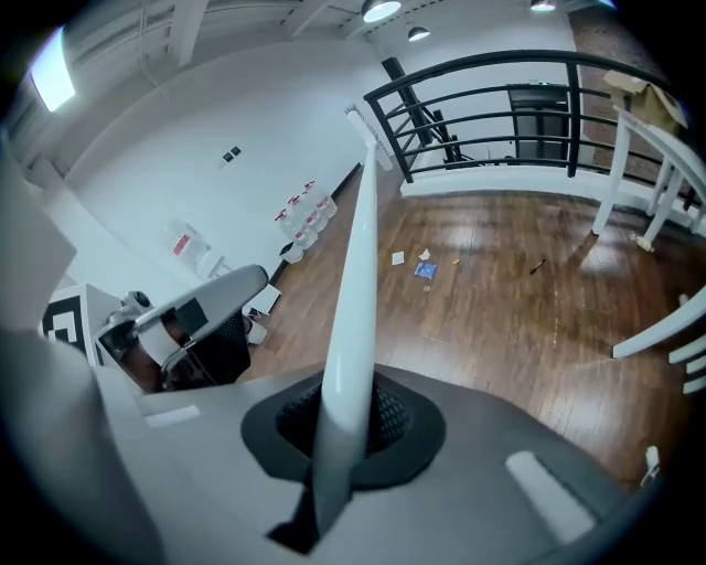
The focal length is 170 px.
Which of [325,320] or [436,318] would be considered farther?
[325,320]

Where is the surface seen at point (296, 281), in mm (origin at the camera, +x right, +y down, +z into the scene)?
(-574, 28, 1724)

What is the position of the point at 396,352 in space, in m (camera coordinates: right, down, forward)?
(0.247, 0.389, 0.823)

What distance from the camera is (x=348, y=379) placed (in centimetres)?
7.9

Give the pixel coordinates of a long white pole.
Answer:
(355, 299)

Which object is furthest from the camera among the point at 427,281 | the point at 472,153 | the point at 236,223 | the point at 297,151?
the point at 472,153

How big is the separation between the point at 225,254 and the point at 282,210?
80.8cm

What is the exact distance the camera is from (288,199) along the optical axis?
187.9 cm

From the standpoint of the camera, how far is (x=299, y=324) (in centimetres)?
134.0

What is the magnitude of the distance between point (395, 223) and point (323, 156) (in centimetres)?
172.7

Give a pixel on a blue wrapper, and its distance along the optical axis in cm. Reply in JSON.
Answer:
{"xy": [425, 270], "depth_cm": 98.7}

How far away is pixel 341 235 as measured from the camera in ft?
5.669

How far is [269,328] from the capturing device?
154.5cm

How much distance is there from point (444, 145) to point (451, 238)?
2.542 ft

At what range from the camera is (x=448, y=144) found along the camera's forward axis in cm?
95.8

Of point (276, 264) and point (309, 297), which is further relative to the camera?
point (276, 264)

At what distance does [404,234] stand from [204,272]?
1.717 metres

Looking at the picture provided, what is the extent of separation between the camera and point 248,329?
1356 millimetres

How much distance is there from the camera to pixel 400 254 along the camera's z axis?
1.163 m
